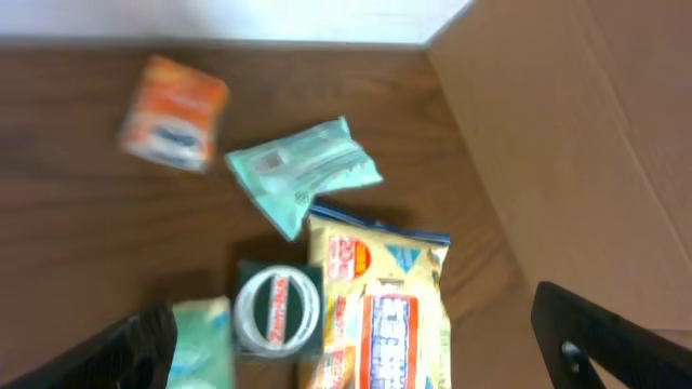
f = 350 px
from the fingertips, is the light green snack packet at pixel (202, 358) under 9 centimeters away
no
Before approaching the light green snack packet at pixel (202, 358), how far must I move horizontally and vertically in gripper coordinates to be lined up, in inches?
3.4 inches to the left, 4.4 inches down
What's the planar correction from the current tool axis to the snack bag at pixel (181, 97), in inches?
4.8 inches to the left, 1.1 inches up
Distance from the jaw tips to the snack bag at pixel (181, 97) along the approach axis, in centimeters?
19.6 centimeters
